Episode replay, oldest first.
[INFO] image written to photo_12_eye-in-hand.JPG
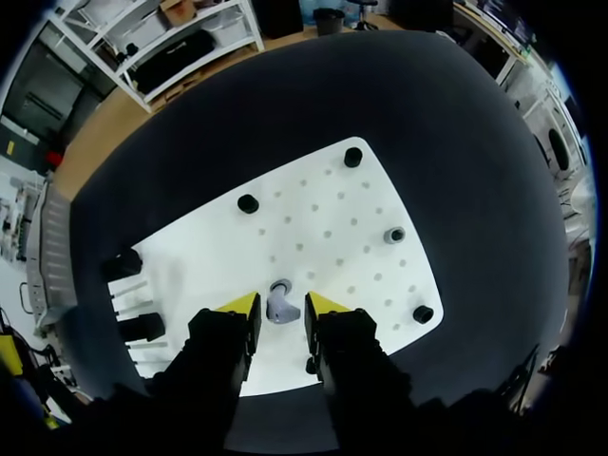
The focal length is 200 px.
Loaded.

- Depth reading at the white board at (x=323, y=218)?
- 5.3 inches
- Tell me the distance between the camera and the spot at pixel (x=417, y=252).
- 4.7 inches
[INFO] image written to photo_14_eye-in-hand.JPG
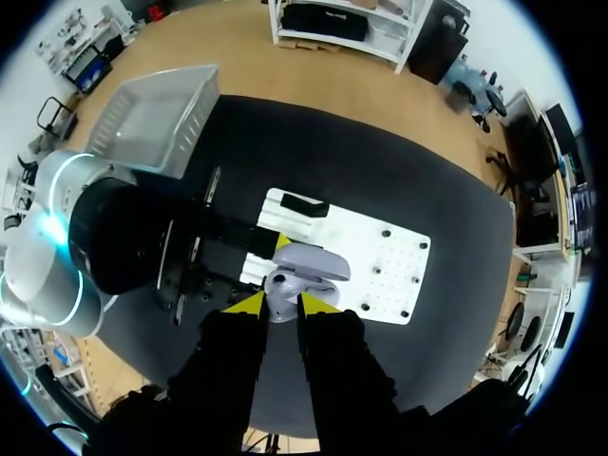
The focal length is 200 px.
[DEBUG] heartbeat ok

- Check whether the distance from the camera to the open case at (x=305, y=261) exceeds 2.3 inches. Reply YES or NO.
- YES
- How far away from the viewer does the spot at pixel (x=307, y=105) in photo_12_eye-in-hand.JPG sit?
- 6.4 inches
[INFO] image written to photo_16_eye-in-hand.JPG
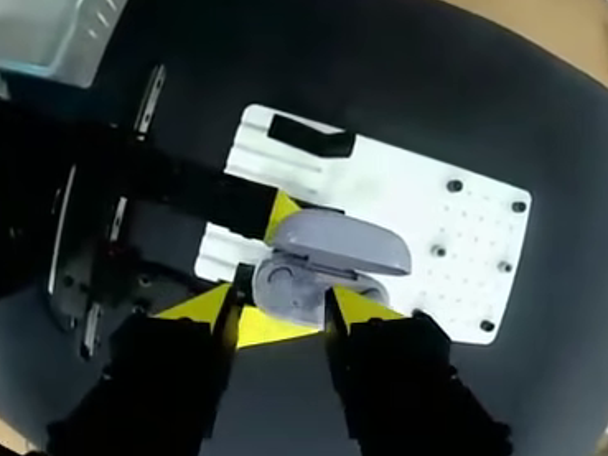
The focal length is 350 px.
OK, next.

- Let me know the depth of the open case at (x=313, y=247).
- 4.2 inches
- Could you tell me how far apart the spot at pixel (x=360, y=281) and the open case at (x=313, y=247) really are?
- 1.2 inches
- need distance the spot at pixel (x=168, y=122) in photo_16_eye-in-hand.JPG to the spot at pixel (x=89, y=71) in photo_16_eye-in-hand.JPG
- 4.1 inches
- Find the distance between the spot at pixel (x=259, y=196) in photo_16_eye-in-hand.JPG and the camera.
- 5.0 inches
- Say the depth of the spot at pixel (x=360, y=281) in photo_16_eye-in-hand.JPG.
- 5.0 inches
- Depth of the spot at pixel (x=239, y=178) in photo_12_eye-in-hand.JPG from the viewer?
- 6.1 inches
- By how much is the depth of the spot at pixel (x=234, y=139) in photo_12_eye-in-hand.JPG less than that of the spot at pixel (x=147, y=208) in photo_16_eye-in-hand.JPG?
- 5.0 inches
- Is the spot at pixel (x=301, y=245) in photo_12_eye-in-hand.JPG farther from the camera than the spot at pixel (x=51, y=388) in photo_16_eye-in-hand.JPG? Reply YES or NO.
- NO
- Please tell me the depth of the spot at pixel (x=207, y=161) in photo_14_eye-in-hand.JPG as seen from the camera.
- 13.1 inches
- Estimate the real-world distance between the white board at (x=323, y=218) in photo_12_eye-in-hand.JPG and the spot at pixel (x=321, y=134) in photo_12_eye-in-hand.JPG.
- 2.8 inches
